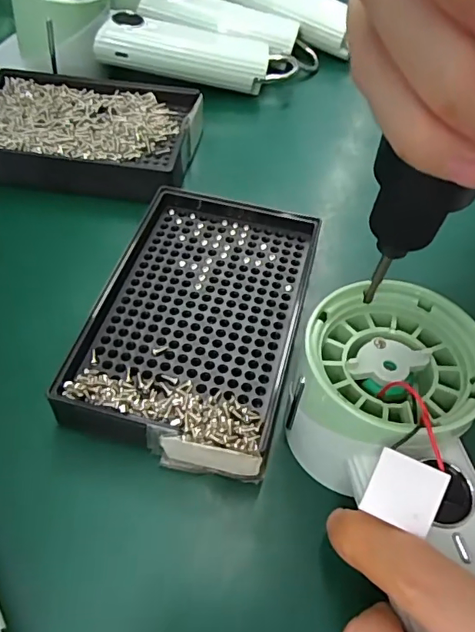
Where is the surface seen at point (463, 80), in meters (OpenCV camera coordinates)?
(0.046, -0.047, 0.106)

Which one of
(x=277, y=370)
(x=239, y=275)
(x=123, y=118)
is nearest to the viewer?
(x=277, y=370)

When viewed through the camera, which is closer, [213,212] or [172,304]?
[172,304]

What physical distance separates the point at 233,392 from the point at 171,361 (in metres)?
0.03

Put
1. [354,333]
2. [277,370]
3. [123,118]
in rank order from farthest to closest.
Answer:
1. [123,118]
2. [277,370]
3. [354,333]

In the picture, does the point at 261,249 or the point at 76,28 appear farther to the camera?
the point at 76,28

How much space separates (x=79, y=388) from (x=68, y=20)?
0.27 m

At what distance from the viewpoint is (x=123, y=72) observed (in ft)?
1.24

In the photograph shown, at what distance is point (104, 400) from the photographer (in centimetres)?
20.0

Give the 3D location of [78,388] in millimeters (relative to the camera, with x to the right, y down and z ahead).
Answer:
(-65, 30, 202)

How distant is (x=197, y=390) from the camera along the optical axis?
0.21m

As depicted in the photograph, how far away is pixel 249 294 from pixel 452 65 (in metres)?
0.15

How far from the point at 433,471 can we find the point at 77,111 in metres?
0.31

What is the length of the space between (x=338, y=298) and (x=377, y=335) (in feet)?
0.07

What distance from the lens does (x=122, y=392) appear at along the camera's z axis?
0.671 ft

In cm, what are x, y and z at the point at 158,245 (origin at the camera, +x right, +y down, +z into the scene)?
(-4.1, -3.6, 26.5)

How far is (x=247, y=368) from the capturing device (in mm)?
219

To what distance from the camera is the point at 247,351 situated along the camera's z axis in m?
0.23

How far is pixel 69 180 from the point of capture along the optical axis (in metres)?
0.30

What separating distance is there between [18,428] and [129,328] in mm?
65

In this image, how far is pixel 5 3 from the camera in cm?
117.8

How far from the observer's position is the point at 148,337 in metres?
0.23

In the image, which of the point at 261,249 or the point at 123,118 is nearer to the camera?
the point at 261,249
